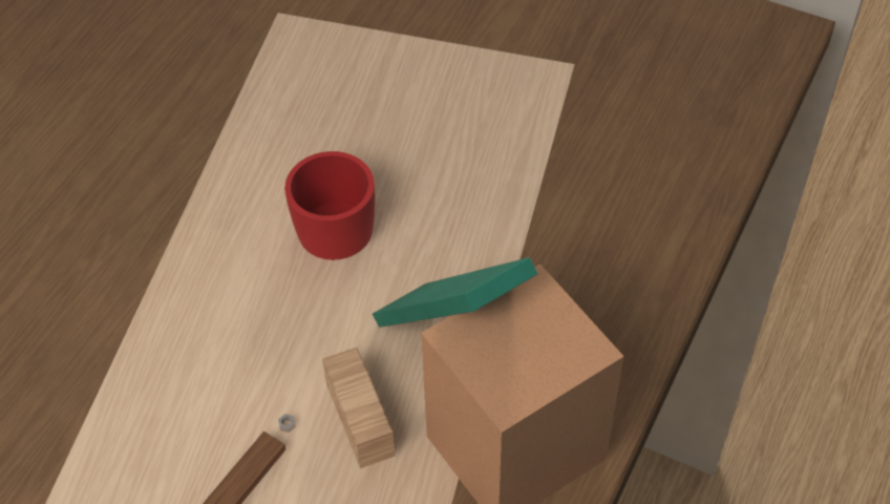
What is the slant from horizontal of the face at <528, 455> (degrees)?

90

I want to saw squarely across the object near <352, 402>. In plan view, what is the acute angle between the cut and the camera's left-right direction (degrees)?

20

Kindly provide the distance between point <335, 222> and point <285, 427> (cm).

13.7

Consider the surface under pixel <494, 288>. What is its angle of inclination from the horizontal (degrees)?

36

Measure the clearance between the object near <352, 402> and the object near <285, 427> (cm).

2.7

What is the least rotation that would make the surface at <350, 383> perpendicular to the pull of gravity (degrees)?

0

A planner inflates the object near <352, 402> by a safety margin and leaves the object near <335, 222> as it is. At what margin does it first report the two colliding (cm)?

8.8

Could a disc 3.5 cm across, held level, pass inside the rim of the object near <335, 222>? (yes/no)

Yes.

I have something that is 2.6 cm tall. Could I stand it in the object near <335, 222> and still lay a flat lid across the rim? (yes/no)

Yes.

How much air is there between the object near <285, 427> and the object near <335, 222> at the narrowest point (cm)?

12.2

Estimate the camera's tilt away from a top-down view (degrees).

37

